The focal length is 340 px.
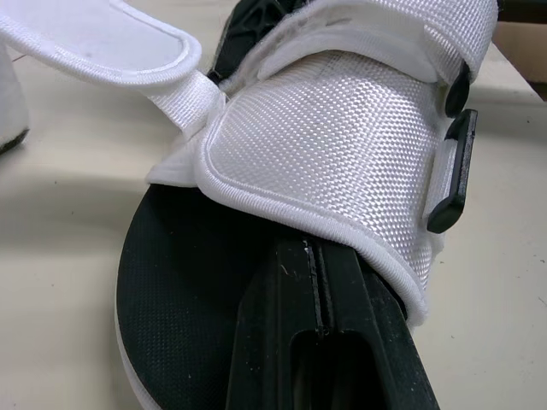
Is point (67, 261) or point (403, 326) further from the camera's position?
point (67, 261)

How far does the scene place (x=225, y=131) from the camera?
0.335ft

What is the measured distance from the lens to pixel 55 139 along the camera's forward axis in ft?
0.573

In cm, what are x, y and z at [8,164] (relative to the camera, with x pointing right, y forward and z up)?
(-12.9, 16.0, 2.0)

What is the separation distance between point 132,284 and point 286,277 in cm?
5.8

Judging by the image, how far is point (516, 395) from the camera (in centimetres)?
9.5

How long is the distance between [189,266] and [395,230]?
6.0 centimetres

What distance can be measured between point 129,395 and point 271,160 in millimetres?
71

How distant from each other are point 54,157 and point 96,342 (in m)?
0.108

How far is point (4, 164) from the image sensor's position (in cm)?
16.0

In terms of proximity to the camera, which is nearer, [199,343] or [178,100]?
[199,343]

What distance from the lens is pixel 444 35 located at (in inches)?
3.42

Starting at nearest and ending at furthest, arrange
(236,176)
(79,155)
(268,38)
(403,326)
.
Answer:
(403,326), (236,176), (268,38), (79,155)

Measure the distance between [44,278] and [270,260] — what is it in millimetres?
92

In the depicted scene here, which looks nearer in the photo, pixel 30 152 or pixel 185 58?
pixel 185 58

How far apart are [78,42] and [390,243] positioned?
116 millimetres

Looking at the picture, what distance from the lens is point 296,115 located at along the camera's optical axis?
0.092 meters

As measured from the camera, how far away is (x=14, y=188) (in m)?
0.149

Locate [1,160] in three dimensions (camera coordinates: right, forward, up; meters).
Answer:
(-0.134, 0.162, 0.022)

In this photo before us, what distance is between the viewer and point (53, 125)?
184mm

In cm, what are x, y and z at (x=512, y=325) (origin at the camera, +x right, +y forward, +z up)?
(7.9, 11.1, -3.9)

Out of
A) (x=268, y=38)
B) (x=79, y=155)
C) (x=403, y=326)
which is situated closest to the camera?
(x=403, y=326)

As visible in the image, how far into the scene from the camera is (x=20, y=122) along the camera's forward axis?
0.182m
